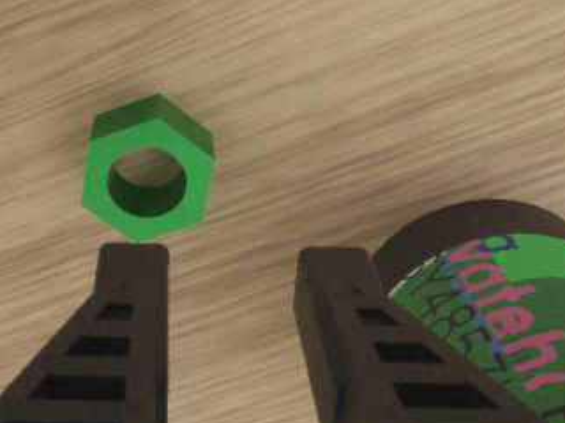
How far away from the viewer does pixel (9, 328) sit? 18.9 cm
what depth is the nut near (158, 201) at 16.8 cm
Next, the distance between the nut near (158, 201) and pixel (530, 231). 7.8 cm
